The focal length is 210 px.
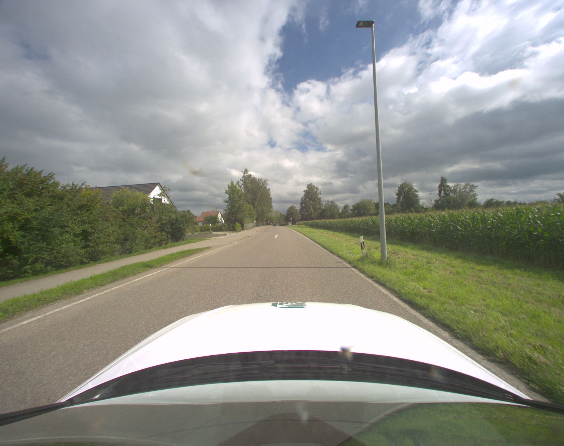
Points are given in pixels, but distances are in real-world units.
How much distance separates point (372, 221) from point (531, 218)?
1270 centimetres

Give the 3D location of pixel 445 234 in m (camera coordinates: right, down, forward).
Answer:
(8.62, 0.70, 11.44)

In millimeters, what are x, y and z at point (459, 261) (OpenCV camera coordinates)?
(6470, 1476, 7869)

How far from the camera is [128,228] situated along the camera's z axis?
14.9m

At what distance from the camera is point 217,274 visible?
250 inches

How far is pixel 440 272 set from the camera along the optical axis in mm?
5773

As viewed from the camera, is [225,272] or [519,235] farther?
[519,235]

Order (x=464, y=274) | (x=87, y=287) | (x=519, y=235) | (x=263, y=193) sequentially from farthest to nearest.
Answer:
(x=263, y=193) > (x=519, y=235) > (x=464, y=274) > (x=87, y=287)

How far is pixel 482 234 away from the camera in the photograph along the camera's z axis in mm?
9185

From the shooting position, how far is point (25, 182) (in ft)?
33.2

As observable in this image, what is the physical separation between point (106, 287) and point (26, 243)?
6959mm

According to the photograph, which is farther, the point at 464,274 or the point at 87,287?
the point at 464,274

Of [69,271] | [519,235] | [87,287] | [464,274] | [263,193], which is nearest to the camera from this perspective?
[87,287]

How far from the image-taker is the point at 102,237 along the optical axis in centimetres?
1179

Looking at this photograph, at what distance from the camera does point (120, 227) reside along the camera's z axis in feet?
49.3

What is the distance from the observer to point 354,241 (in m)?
17.1

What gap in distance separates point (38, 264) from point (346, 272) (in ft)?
40.2

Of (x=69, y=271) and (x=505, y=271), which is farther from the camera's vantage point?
(x=69, y=271)

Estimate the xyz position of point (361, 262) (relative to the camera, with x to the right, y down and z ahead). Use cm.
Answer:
(271, 142, 752)

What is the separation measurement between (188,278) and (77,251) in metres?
9.02

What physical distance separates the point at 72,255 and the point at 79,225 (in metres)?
2.76

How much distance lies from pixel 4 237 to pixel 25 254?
1916mm

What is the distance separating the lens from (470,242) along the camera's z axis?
993 cm
